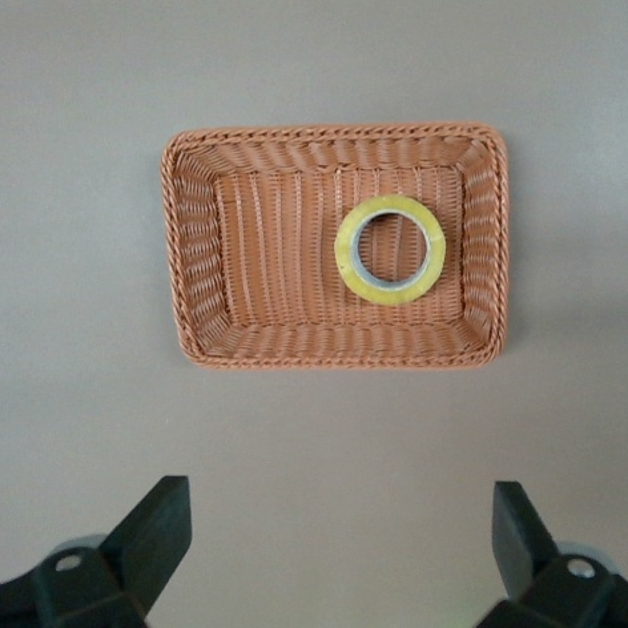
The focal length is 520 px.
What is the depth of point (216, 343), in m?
0.566
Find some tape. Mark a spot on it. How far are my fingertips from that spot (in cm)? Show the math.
Where the fingertips would meet: at (343, 509), depth ≈ 16.4 cm
Tape: at (381, 292), depth ≈ 53.4 cm
Forward = object depth - fingertip depth = 53.4 - 16.4 = 37.0 cm
Right of the fingertips ≈ 1.6 cm
Down from the fingertips ≈ -8.5 cm
Straight-line distance = √(forward² + right² + down²) = √(37.0² + 1.6² + (-8.5)²) = 38.0 cm
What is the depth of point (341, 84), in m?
0.547
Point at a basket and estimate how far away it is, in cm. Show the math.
Pixel: (257, 198)
Edge pixels: (170, 252), (508, 243)
Span in the image = √((508 - 170)² + (252 - 243)²) = 338 px
Physical span ≈ 34.3 cm
Distance from the camera = focal length · physical span / span in the image = 520 · 34.3 / 338 = 52.8 cm
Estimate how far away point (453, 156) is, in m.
0.536
